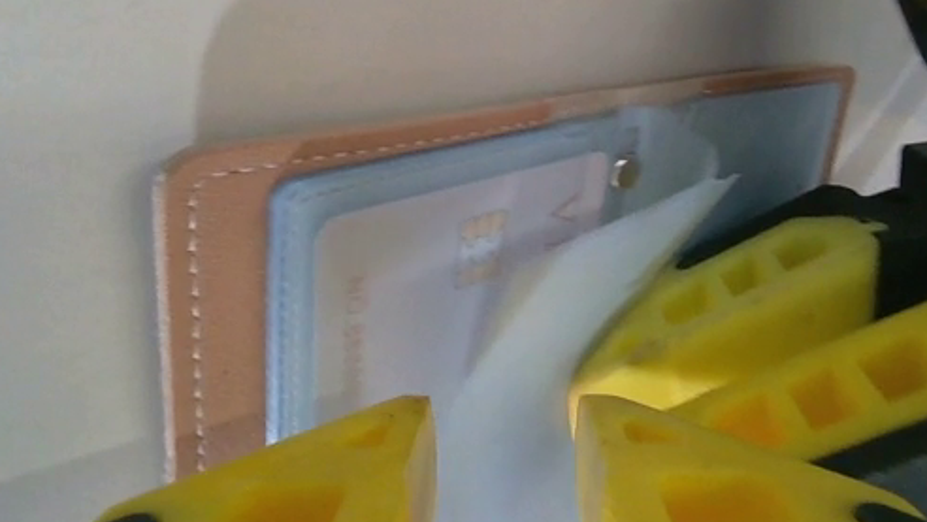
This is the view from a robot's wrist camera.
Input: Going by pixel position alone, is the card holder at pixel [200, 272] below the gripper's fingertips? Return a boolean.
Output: False.
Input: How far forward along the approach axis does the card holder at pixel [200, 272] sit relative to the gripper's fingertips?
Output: 0.005 m.
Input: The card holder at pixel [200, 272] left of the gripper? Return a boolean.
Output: True
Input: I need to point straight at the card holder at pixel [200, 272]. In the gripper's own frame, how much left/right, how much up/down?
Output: Left: 0.037 m, up: 0.021 m.
